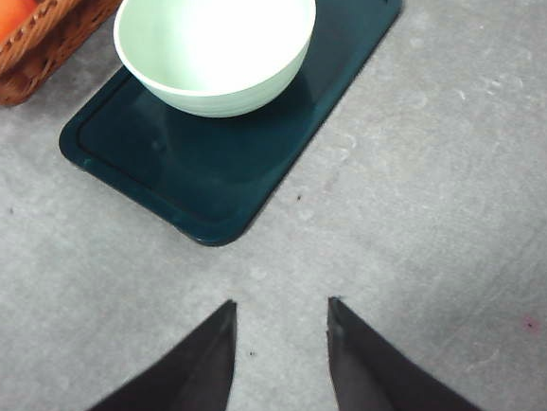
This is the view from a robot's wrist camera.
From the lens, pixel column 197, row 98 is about 0.262 m away.
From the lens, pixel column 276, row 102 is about 0.325 m away.
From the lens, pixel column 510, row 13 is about 0.344 m away.
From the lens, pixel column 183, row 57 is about 0.327 m away.
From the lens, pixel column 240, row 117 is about 0.323 m away.
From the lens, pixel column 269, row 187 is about 0.292 m away.
